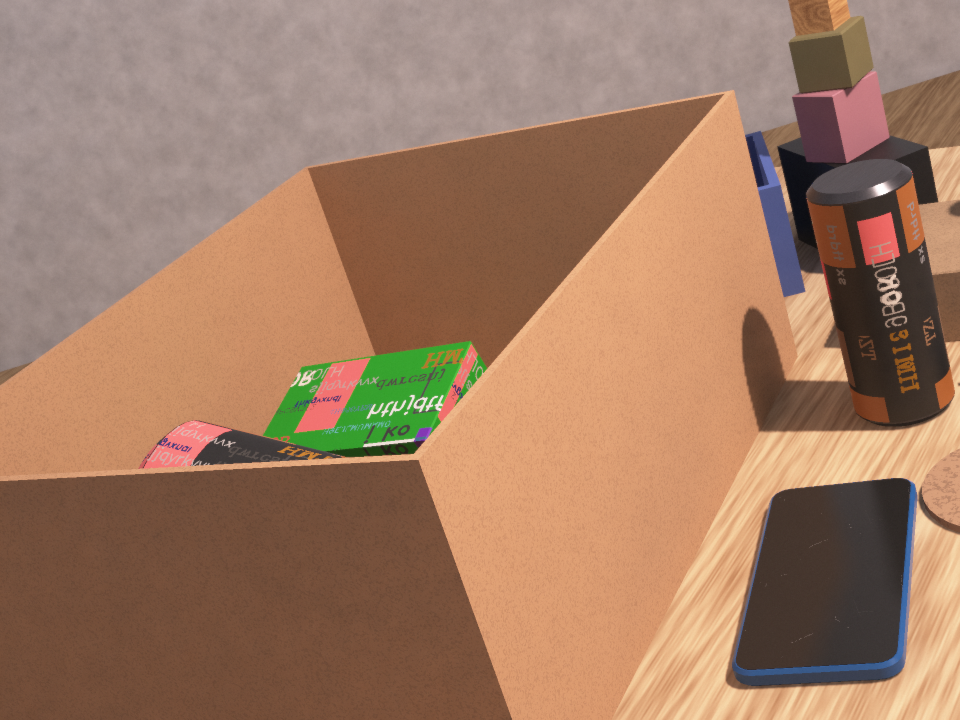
> Report the point-to-point distance between the can at (881,291) and the point at (669,187). I need it in cm.
about 12.0 centimeters
> Please tell me the depth of the phone at (830,586) as seen from the camera. I need it in cm.
about 64.0 centimeters
> Quick one: depth of the point at (717,515)? I need it in cm.
about 73.8 centimeters
> Depth of the block at (841,121) from the viewer? I need it in cm.
about 93.3 centimeters
> Who's closer to the camera, the can at (881,291) or the cube at (832,57)?
the can
> How distant is the point at (588,139) from the cube at (832,57)? I need it in cm.
about 18.3 centimeters
